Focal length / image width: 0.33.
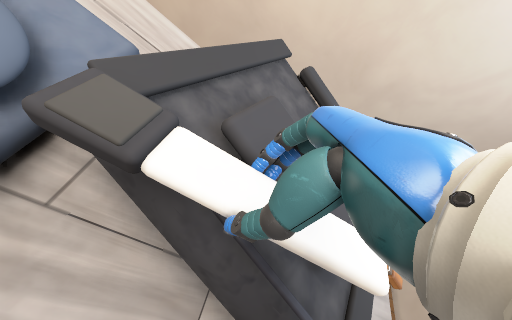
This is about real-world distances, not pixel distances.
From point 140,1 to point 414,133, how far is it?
62.8 cm

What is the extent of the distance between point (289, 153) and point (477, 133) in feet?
5.657

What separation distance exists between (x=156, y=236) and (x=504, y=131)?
1.909 meters

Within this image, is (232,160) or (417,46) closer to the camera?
(232,160)

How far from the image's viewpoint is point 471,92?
3.355ft

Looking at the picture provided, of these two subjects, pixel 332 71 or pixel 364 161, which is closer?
pixel 364 161

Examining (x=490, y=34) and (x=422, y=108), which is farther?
(x=422, y=108)

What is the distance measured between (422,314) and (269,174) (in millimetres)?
2614

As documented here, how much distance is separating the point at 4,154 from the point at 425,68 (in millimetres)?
1518

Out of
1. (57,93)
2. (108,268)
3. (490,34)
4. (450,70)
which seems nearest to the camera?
(57,93)

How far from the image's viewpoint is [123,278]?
0.255 metres

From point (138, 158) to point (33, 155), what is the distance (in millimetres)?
238

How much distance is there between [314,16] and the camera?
949 mm

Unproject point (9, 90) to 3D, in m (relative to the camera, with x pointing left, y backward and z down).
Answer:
(0.297, -0.222, -0.084)

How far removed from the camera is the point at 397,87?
3.619 feet

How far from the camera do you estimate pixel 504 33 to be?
0.818 metres

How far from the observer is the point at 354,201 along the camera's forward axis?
0.067 m

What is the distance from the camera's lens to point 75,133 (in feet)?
0.414

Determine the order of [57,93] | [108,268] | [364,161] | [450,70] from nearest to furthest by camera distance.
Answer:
[364,161], [57,93], [108,268], [450,70]

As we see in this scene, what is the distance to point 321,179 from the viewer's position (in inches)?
3.15

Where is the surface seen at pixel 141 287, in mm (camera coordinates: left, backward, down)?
(163, -262, 182)

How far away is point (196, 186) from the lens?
0.479 feet

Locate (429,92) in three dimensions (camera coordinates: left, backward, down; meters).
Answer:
(-1.016, -1.078, -0.395)
